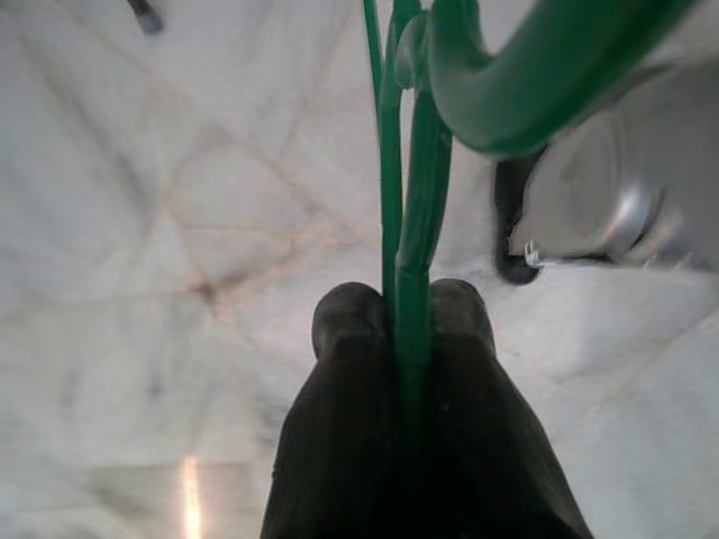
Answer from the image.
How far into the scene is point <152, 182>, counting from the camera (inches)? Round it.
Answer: 23
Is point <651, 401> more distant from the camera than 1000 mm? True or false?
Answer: False
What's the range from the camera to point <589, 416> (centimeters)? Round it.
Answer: 60
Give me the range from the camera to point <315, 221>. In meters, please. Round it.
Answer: 0.57
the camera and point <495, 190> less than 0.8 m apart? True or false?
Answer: True
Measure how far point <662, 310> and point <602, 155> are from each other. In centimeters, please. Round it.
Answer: 40
